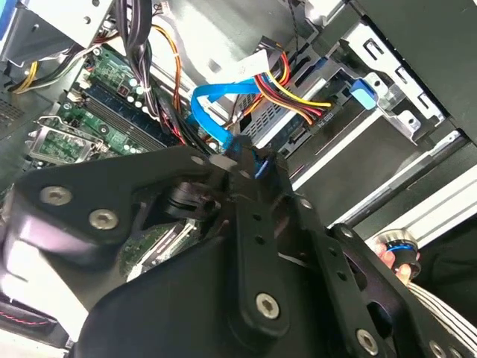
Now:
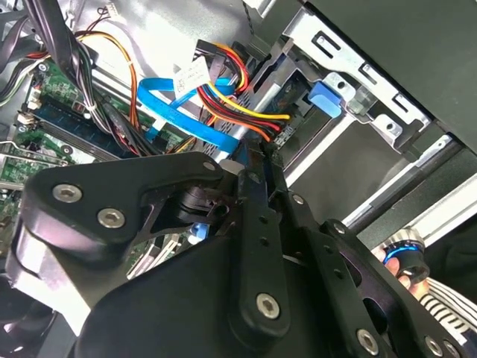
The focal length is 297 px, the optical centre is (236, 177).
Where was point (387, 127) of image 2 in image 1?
[409, 122]
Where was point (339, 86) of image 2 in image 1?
[375, 84]
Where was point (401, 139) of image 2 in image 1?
[419, 133]
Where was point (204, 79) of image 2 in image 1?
[263, 68]
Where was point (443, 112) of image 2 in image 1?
[456, 110]
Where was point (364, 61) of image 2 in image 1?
[400, 65]
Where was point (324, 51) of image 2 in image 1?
[371, 54]
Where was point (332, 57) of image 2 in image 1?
[376, 59]
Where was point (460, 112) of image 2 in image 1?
[469, 111]
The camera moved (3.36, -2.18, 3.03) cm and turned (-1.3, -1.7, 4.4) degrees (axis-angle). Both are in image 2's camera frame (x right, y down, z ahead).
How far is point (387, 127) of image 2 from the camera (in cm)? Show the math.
Same point in image 1: (409, 122)
Lens distortion: small
Corrected for the turn = (409, 122) rotated by (1.3, 1.7, -4.4) degrees = (417, 100)
Parallax in x = 417 - 387 = 30 px
Pixels from centre = 417 - 236 = 181 px
Depth = (focal length * move right - pixels from centre * move ahead) / parallax = (297 * 3.36 - 181 * 3.03) / 30 = (997.92 - 548.43) / 30 = 449.49 / 30 = 15.0 cm
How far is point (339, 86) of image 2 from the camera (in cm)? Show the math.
Same point in image 1: (375, 84)
Lens distortion: small
Corrected for the turn = (375, 84) rotated by (1.3, 1.7, -4.4) degrees = (379, 64)
Parallax in x = 379 - 339 = 40 px
Pixels from centre = 379 - 236 = 143 px
Depth = (focal length * move right - pixels from centre * move ahead) / parallax = (297 * 3.36 - 143 * 3.03) / 40 = (997.92 - 433.29) / 40 = 564.63 / 40 = 14.1 cm
